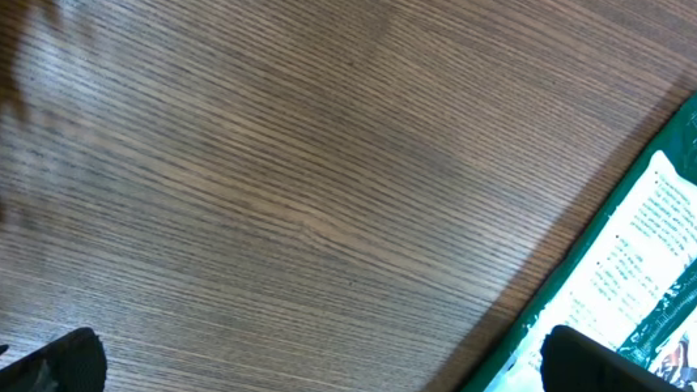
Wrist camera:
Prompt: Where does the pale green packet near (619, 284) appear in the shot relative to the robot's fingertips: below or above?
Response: The pale green packet near (619, 284) appears above the robot's fingertips in the shot.

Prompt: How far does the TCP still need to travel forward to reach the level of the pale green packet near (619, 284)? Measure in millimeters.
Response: The pale green packet near (619, 284): 100 mm.

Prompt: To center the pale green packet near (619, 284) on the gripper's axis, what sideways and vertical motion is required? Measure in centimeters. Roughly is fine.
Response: The gripper should go 15 cm to the right and 6 cm down.

